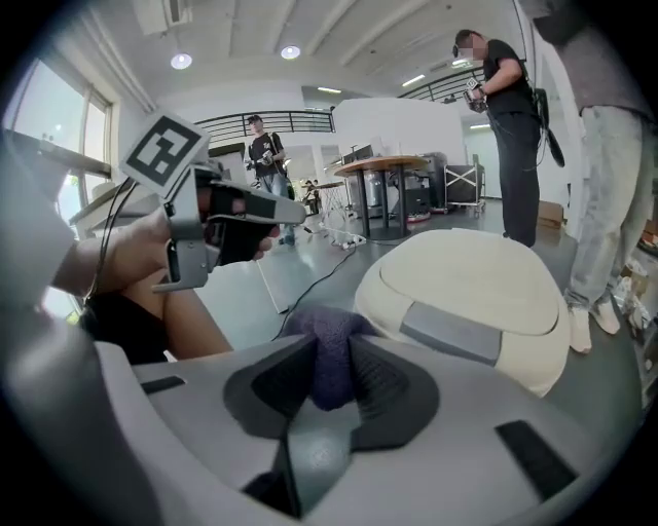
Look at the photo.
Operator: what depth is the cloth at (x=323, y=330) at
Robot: Roughly 0.10 m.
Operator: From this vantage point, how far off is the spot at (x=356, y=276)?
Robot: Roughly 0.96 m.
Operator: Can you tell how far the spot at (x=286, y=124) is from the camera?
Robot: Roughly 4.01 m.
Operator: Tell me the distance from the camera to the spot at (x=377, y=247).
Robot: Roughly 1.37 m.
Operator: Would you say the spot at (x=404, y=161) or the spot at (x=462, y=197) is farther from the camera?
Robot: The spot at (x=462, y=197).
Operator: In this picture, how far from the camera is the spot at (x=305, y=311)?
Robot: Roughly 0.12 m.
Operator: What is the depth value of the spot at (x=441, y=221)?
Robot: Roughly 1.82 m.
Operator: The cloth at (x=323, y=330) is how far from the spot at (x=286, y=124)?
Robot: Roughly 6.06 m.
